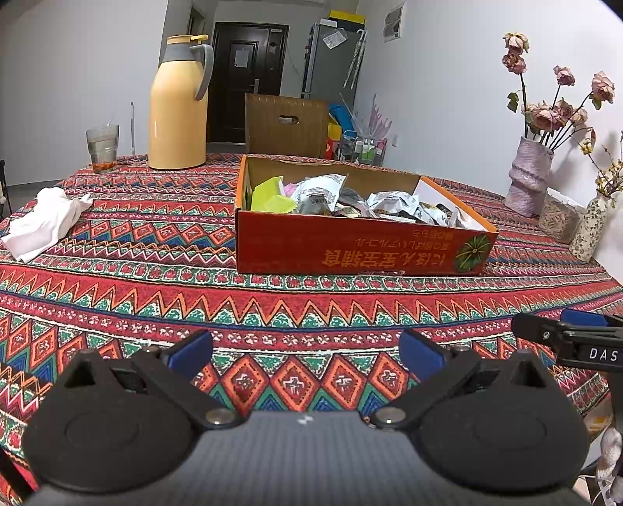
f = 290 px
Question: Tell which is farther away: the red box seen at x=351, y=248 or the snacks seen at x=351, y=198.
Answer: snacks

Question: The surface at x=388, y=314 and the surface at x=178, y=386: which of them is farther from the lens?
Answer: surface at x=388, y=314

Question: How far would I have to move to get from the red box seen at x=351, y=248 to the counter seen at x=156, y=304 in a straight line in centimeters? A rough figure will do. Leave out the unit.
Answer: 20

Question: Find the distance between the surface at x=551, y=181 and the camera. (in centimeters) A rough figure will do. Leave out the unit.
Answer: 72

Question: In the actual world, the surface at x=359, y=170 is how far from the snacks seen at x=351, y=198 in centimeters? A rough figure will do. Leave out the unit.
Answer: 15

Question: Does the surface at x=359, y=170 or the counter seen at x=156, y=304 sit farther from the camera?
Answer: surface at x=359, y=170

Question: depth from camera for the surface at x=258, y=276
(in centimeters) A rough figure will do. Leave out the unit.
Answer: 30

